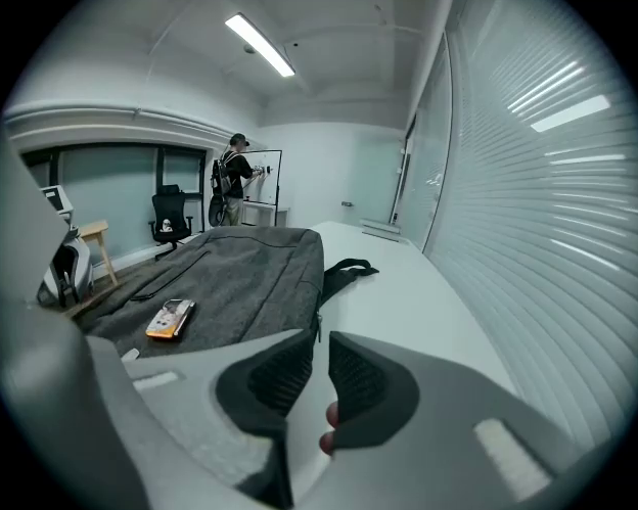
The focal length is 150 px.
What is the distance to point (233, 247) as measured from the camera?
0.289m

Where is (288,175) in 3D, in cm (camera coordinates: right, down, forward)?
(-64.7, -169.6, 304.7)

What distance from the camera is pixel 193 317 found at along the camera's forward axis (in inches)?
5.80

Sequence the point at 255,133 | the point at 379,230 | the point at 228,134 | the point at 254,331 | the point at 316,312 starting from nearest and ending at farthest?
the point at 254,331 < the point at 316,312 < the point at 379,230 < the point at 228,134 < the point at 255,133

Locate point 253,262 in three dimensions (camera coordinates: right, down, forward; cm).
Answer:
(-11.3, 1.2, 25.4)

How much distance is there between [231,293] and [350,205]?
2.884m

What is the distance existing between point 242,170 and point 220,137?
4.380 ft

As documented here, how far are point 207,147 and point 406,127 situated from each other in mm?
3682

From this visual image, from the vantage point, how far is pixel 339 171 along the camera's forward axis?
2701 millimetres

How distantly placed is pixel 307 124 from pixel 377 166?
1.693 metres

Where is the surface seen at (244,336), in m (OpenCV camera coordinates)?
(-0.070, 0.077, 0.129)

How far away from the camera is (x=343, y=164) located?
2.640 metres

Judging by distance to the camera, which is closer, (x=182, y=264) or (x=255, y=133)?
(x=182, y=264)

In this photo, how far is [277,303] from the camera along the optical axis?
0.171 metres

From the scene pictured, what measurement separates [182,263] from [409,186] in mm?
1812

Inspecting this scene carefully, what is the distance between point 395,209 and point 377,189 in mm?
474

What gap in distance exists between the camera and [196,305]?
166 mm

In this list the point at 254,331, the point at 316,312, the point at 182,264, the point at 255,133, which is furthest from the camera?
the point at 255,133

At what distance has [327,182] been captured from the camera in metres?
2.839

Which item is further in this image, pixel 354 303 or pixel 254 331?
pixel 354 303

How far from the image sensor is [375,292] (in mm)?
316

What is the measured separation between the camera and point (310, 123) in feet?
8.440

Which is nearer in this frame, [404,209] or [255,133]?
[404,209]
